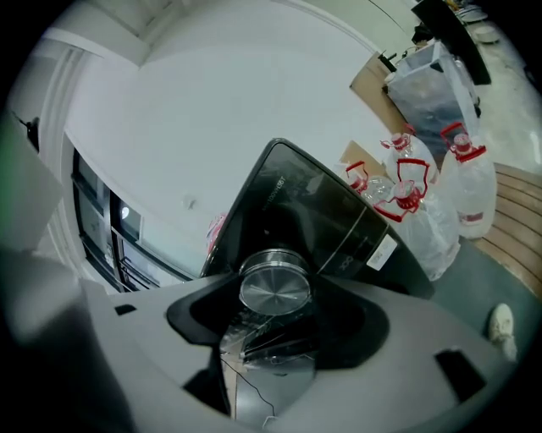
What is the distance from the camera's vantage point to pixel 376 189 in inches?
20.12

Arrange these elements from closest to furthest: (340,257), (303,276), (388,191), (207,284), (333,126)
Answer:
(207,284)
(303,276)
(340,257)
(388,191)
(333,126)

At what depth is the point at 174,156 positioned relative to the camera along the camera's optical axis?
0.71m

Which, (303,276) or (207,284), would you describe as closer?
(207,284)

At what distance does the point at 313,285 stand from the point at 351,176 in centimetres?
60.1

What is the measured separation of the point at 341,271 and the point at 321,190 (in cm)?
8.1

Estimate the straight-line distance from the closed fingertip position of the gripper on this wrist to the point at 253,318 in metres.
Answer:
0.07

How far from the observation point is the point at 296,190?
0.293 feet

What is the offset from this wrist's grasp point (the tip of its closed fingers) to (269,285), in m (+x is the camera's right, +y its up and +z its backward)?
(0.003, 0.001, 0.020)

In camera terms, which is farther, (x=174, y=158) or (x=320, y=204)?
(x=174, y=158)

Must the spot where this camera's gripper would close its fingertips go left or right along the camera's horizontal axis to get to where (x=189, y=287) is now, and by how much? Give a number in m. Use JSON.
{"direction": "left", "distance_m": 0.036}

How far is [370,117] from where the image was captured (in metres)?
0.67

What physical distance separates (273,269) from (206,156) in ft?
2.94

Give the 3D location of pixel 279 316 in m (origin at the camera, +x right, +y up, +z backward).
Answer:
(0.006, -0.122, -0.128)

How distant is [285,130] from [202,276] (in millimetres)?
845

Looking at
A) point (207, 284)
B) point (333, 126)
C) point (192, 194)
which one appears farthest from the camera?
point (192, 194)

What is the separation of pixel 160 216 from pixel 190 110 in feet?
2.82

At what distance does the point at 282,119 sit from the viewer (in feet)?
2.24

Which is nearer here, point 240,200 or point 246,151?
point 240,200

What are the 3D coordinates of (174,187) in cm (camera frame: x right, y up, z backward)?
(-74.4, 20.0, -79.4)

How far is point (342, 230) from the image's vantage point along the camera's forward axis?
9.8 cm

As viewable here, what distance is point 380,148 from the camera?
749mm

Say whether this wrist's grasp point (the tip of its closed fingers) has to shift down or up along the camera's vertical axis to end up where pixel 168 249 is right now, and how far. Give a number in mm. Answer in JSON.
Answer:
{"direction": "down", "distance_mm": 407}

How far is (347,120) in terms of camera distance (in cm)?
68.7

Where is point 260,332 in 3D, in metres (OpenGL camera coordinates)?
(-0.019, -0.160, -0.135)

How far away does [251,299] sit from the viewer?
90 mm

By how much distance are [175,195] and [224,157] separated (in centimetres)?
48.6
